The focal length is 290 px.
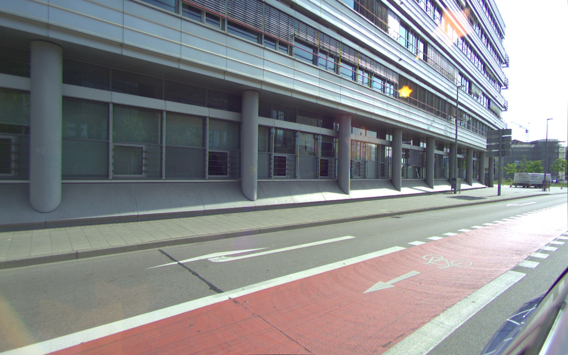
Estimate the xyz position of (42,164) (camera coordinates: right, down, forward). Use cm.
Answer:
(-565, -23, 697)

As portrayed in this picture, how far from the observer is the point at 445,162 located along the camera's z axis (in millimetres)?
27902

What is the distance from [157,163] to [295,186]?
18.8 ft

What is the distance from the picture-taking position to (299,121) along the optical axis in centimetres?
1356

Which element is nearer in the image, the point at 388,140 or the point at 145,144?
the point at 145,144

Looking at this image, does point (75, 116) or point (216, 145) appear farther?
point (216, 145)

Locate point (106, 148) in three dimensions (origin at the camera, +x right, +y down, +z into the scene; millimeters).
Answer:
(-5047, -704, 8535)

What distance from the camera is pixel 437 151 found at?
83.7 feet

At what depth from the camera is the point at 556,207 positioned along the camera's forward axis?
50.3 ft

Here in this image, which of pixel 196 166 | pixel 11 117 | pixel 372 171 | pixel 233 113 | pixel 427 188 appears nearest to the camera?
pixel 11 117

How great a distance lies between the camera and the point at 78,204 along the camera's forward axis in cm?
755

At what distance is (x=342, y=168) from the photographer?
14830 millimetres

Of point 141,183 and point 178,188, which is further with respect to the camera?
point 178,188

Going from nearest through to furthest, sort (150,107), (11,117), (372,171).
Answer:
(11,117), (150,107), (372,171)

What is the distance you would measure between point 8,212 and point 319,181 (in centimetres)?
1101

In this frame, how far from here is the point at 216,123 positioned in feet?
36.2

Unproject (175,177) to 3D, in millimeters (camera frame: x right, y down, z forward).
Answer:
(-3492, 117, 9789)

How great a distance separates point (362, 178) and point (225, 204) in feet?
31.0

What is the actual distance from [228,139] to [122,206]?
4582 millimetres

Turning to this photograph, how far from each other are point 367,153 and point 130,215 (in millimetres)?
13828

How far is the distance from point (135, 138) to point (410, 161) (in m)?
18.7

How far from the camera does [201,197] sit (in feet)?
31.9

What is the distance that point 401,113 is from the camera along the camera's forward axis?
17.6 metres
